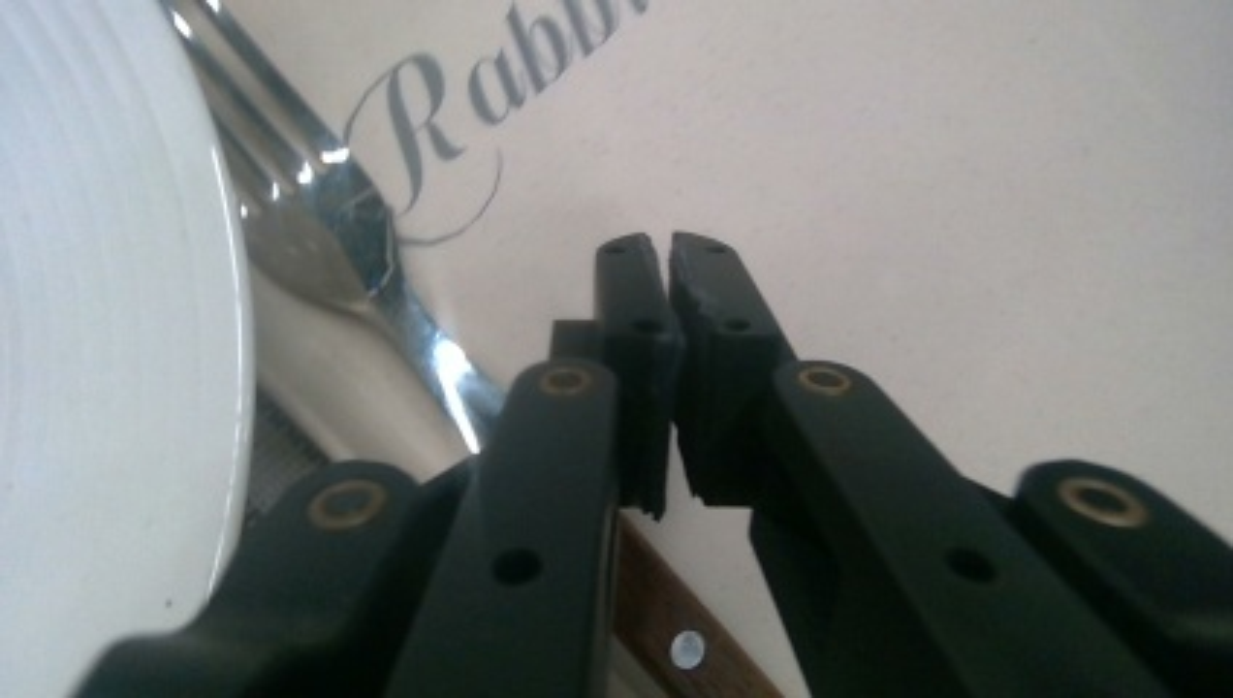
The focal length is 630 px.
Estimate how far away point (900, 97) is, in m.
0.142
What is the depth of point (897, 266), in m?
0.136
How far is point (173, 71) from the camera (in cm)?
7.9
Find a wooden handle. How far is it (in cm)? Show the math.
Position in the image: (661, 609)
Opposite edges: (640, 658), (698, 606)
Size in the image = √((698 − 640)² + (658 − 606)²) = 78 px
True size ≈ 1.3 cm
Depth = focal length × true size ÷ size in the image = 630 × 1.3 ÷ 78 = 10.5 cm
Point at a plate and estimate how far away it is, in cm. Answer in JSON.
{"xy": [126, 362], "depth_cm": 7.7}
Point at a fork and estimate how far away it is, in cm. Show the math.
Position in the image: (315, 210)
Opposite edges: (259, 267), (375, 189)
Size in the image = √((375 − 259)² + (267 − 189)²) = 140 px
True size ≈ 2.4 cm
Depth = focal length × true size ÷ size in the image = 630 × 2.4 ÷ 140 = 10.8 cm
